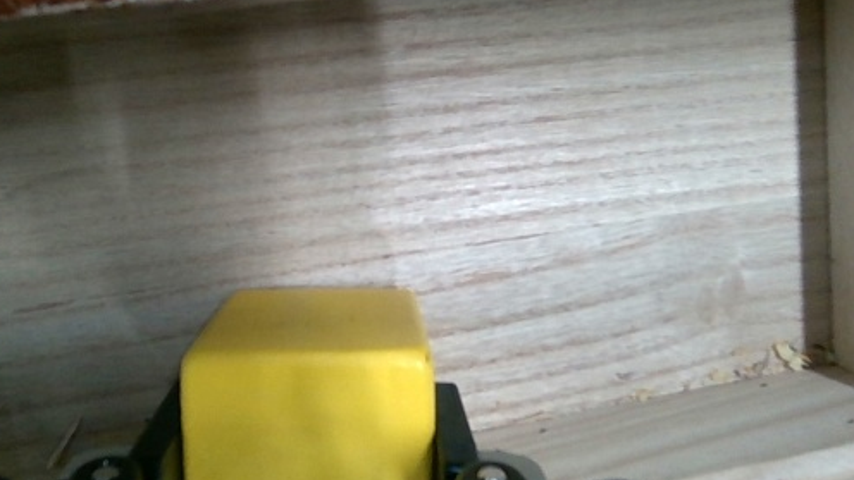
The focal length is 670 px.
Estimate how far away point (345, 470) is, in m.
0.13
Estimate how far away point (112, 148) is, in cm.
17.0
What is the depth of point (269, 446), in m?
0.13
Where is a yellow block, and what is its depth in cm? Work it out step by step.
Position in the image: (309, 401)
Endpoints: (183, 437), (433, 437)
Size in the image = 433 − 183 = 250 px
Real size ≈ 4.9 cm
Distance from the camera = focal length × real size ÷ size in the image = 670 × 4.9 ÷ 250 = 13.1 cm
